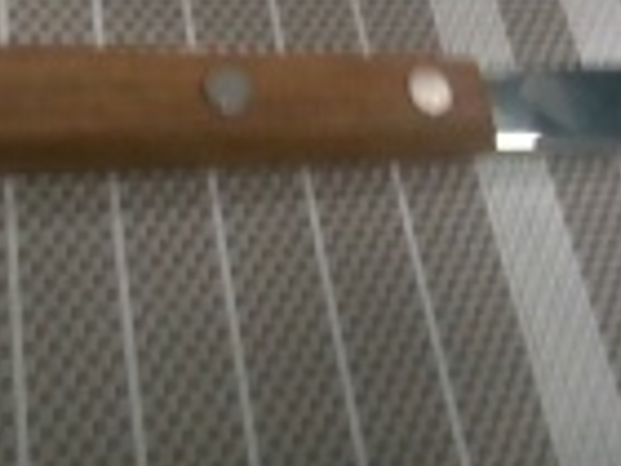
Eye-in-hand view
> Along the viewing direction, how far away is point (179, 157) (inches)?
4.6 in.
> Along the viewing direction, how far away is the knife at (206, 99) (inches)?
4.6 in.
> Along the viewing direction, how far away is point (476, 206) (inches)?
5.3 in.
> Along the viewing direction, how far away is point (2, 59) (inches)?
4.3 in.
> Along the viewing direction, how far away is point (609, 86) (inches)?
5.8 in.
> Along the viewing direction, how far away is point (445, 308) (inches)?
5.0 in.
